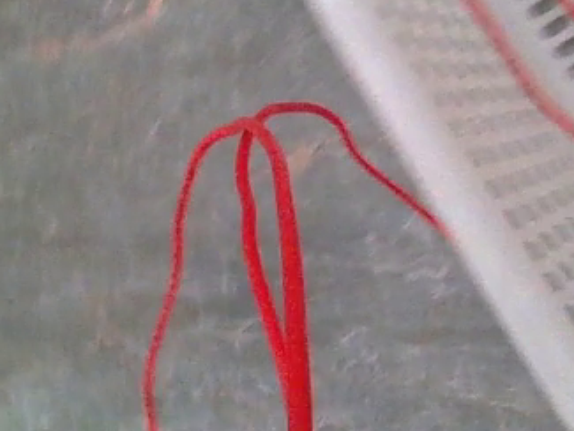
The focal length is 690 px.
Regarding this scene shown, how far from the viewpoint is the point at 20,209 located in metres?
0.404

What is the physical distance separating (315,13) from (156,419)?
8.76 inches

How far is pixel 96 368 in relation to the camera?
15.09 inches

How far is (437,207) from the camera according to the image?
0.616 feet

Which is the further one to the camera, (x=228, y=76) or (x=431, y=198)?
(x=228, y=76)

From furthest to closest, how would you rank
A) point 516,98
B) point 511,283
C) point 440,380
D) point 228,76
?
point 228,76 → point 440,380 → point 516,98 → point 511,283

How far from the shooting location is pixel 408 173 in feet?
0.984

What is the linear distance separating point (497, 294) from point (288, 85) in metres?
0.174

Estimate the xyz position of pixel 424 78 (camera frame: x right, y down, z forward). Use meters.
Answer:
(0.040, -0.040, 0.200)

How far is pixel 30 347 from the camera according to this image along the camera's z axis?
0.405 m

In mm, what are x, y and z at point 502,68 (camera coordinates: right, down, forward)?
(82, -56, 261)

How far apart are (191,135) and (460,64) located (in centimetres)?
16.1

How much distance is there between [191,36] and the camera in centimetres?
34.7

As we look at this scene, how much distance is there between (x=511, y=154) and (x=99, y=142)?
0.234m

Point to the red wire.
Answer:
[287, 306]

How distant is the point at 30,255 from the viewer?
1.318ft

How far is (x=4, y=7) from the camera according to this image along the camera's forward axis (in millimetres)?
403

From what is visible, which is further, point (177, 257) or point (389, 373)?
point (177, 257)
